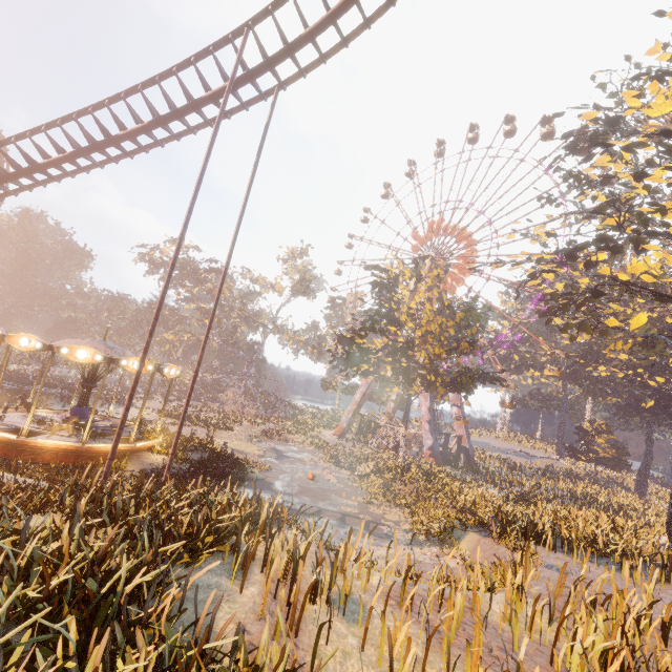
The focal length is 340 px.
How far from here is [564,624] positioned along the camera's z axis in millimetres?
7504

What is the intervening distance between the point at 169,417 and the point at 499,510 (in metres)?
28.9

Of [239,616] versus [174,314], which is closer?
[239,616]

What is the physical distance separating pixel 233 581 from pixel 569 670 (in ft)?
21.9

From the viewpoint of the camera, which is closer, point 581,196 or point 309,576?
point 309,576

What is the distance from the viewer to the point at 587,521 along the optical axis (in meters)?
16.9

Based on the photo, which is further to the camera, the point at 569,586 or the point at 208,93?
the point at 208,93

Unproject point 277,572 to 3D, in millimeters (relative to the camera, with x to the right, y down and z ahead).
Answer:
(-1299, 5280, 7492)

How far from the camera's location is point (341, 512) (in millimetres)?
17656

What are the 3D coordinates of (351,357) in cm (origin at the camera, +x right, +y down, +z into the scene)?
(126, 179, 2788)

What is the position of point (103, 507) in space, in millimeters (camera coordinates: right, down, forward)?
(-5256, 3880, 7594)

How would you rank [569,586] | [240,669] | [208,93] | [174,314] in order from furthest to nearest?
1. [174,314]
2. [208,93]
3. [569,586]
4. [240,669]

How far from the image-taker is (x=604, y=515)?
18547 mm

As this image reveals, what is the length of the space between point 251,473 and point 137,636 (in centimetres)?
1712

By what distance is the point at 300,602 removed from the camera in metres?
6.63

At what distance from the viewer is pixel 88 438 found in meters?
14.9

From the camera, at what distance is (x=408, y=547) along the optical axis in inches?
590

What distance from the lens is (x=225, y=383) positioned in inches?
2469

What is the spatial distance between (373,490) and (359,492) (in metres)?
0.92

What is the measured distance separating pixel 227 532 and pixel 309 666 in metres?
4.38

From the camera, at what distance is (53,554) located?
527 centimetres

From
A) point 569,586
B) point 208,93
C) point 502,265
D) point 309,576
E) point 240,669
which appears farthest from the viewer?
point 502,265

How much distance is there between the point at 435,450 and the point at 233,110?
34336 mm
